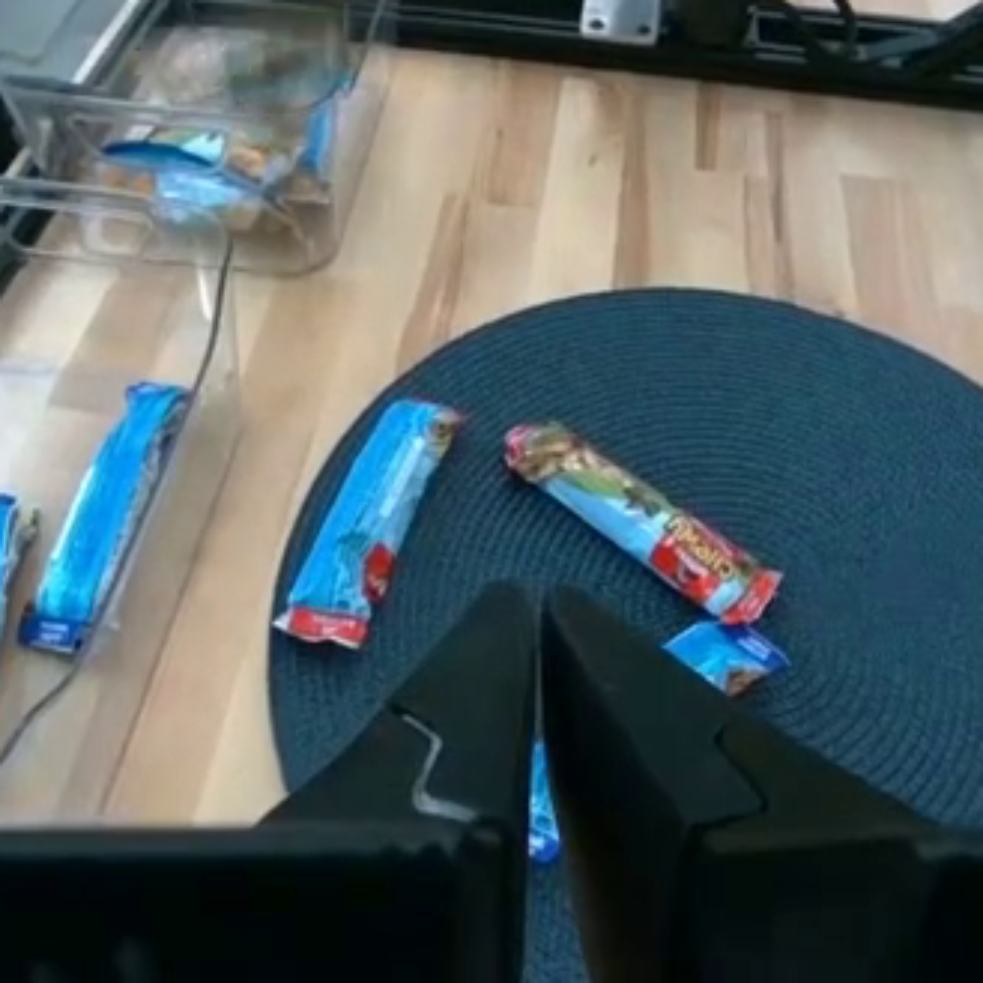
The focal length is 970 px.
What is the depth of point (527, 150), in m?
0.586
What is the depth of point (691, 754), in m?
0.067
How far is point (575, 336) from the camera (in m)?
0.491
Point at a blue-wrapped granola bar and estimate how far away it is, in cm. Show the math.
Location: (123, 473)
Endpoints: (49, 648), (162, 385)
Size in the image = √((162 - 49)² + (648 - 385)²) = 286 px
Actual size ≈ 12.3 cm
Depth = focal length · actual size / size in the image = 970 · 12.3 / 286 = 41.7 cm
